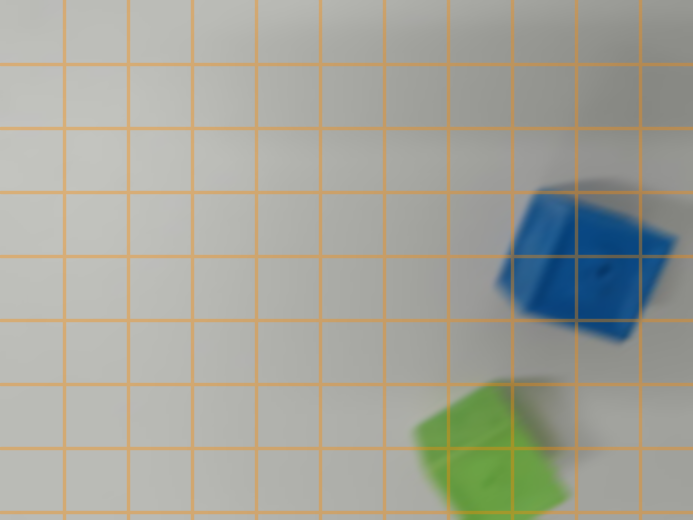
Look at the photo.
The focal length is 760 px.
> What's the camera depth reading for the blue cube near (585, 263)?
36.3 centimetres.
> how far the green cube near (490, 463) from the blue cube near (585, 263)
11.3 centimetres.
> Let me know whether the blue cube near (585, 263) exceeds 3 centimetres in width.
Yes.
